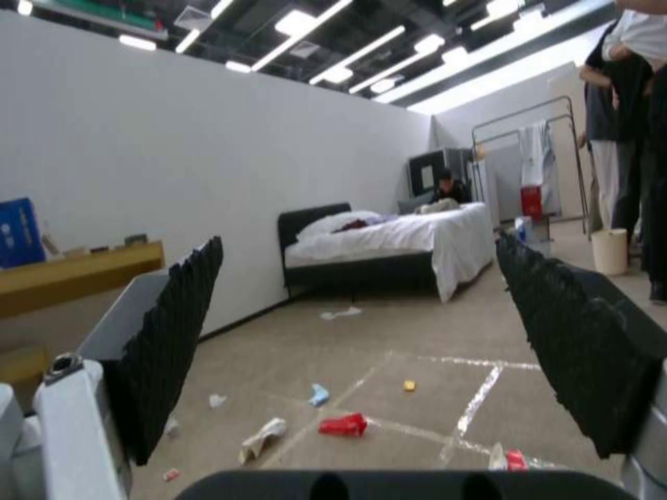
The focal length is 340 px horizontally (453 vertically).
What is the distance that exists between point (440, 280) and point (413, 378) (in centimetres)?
118.5

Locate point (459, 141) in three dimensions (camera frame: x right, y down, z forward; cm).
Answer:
(267.6, -171.5, 720.3)

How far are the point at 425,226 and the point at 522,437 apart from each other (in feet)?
6.02

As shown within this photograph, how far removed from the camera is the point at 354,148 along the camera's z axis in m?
5.35

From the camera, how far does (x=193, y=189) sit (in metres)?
3.30

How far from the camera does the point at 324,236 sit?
3.70 meters

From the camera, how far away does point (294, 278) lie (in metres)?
3.97

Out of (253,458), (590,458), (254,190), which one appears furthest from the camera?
(254,190)

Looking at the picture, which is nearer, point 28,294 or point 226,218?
point 28,294

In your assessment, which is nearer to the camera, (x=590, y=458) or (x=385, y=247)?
(x=590, y=458)

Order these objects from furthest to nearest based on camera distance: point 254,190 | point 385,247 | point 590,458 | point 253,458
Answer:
point 254,190 → point 385,247 → point 253,458 → point 590,458

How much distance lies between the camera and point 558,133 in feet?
15.20

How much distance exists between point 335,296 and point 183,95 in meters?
2.21

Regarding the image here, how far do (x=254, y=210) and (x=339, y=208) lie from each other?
1463mm

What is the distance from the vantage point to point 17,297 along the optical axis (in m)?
2.16

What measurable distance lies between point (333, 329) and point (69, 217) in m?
2.11

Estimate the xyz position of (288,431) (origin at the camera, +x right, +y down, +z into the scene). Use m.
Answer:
(-0.203, 0.614, 1.501)

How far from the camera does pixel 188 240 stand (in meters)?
3.18

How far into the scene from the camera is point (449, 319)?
237.0 cm

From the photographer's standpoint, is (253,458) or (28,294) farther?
(28,294)

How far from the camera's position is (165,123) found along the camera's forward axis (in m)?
3.16

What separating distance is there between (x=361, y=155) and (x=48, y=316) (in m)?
4.21

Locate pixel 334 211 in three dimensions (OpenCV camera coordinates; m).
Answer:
(0.004, -0.394, 4.800)
